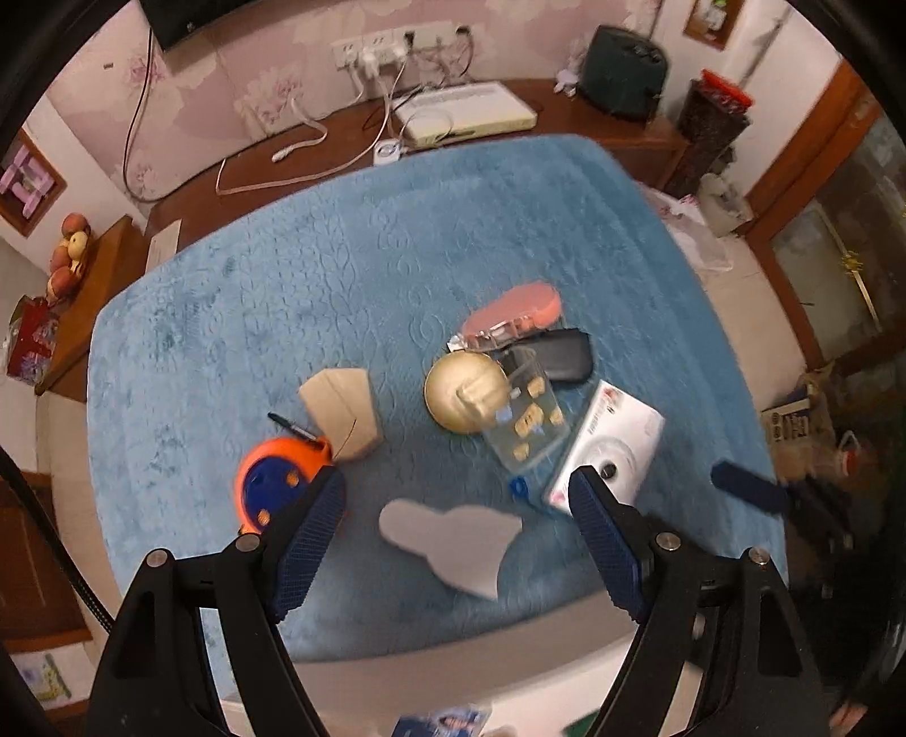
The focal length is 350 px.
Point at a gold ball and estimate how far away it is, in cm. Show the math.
Location: (462, 392)
Edges: (443, 427), (486, 356)
Span in pixels = √((486 - 443)² + (427 - 356)²) = 83 px
Actual span ≈ 5.3 cm
Distance from the camera = focal length · actual span / span in pixels = 350 · 5.3 / 83 = 22.3 cm
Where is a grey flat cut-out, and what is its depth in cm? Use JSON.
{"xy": [453, 538], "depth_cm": 19.1}
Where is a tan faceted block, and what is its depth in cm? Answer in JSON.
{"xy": [342, 410], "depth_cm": 20.6}
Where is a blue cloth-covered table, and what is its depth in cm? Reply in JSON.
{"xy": [340, 283], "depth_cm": 25.4}
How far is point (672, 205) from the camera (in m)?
0.903
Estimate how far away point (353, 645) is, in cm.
18.5
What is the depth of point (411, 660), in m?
0.168
